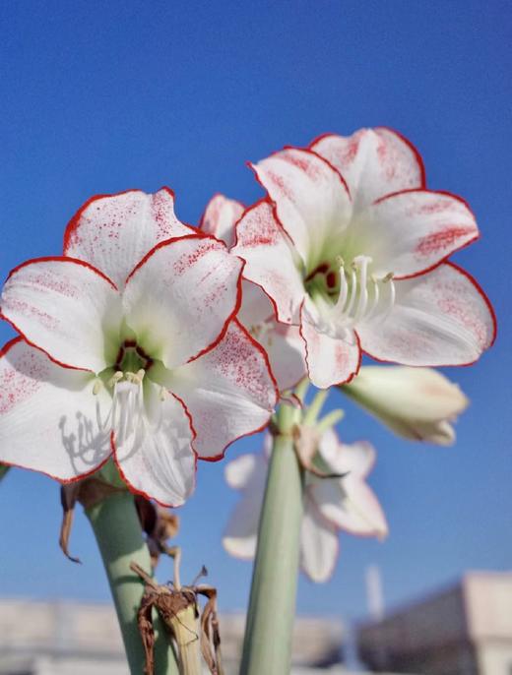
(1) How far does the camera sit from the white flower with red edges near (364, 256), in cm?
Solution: 84.0
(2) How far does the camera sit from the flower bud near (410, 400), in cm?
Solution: 88.6
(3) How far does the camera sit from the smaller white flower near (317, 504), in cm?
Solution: 97.5
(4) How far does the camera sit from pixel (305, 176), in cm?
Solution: 80.9
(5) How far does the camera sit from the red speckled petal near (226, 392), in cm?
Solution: 73.8
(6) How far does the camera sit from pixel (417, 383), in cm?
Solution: 89.7
